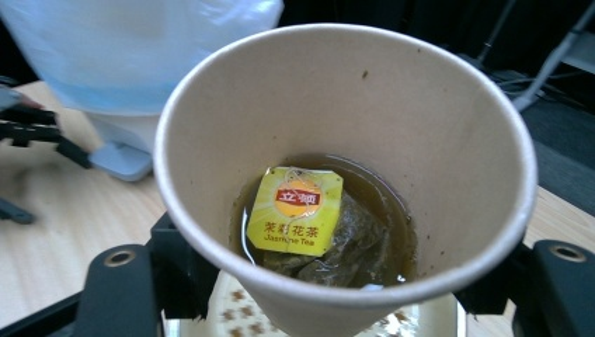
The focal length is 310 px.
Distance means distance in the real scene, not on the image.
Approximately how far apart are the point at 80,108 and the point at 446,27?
2.170m

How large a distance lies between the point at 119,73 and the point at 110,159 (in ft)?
0.459

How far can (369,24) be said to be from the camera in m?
1.654

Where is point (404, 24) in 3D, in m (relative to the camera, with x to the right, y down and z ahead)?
(0.574, -0.764, 1.615)

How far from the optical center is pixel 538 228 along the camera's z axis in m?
0.346

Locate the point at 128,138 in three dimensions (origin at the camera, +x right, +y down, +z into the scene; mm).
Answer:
(-188, -33, 338)

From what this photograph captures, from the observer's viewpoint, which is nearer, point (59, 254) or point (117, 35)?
point (117, 35)

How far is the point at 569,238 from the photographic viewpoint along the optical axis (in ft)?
1.115

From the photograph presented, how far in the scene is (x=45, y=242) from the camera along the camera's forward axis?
30.7 centimetres

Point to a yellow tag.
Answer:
[295,209]

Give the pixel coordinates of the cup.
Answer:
[423, 118]

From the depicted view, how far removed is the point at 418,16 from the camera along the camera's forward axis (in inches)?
61.60

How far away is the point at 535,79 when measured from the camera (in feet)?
5.199

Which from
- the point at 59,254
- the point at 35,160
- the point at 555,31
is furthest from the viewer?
the point at 555,31

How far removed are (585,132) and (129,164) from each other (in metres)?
2.055

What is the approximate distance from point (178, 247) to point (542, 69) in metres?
2.017

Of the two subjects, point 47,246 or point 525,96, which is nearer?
point 47,246

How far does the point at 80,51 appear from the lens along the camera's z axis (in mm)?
230

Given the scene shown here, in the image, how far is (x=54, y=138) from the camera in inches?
13.63
